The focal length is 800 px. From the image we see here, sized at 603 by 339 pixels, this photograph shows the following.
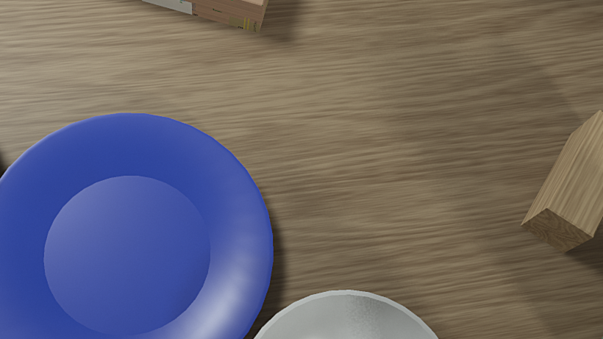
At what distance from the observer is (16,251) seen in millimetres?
511

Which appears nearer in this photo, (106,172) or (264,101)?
(106,172)

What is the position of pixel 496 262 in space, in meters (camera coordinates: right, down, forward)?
(0.136, 0.065, 0.559)

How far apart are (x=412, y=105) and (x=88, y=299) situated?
0.264 metres

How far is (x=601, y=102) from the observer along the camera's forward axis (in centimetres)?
61.1

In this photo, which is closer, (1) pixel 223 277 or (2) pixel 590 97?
(1) pixel 223 277

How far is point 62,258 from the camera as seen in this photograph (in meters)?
0.520

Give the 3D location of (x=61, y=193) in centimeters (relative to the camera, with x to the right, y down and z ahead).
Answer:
(-15.8, 1.5, 53.0)

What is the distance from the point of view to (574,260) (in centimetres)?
56.6

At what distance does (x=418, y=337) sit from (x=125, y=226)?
204mm

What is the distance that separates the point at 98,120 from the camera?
539 mm

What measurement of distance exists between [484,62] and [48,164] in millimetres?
325

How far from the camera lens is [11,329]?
1.612ft

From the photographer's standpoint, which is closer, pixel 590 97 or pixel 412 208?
pixel 412 208

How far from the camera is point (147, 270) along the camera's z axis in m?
0.524

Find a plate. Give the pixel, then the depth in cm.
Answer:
[124, 242], 52.8 cm

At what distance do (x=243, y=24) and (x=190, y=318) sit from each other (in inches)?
8.50

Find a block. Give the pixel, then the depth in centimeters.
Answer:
(582, 182), 53.3 centimeters

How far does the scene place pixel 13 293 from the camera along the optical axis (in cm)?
50.1
